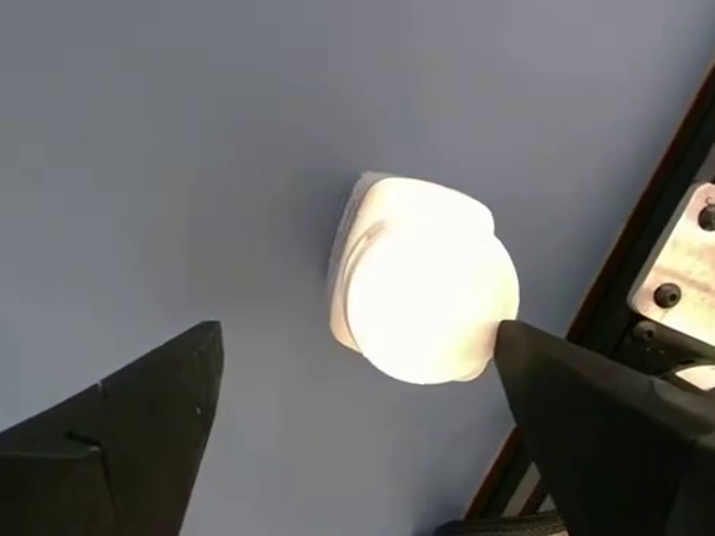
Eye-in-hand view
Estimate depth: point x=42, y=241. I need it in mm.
About 175 mm
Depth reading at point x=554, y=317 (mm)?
About 200 mm
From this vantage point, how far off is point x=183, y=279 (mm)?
About 183 mm
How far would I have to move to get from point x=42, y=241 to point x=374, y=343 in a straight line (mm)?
About 144 mm
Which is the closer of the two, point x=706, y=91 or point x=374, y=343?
Point x=374, y=343
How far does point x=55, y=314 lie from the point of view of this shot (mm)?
About 182 mm
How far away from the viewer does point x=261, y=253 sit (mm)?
About 184 mm
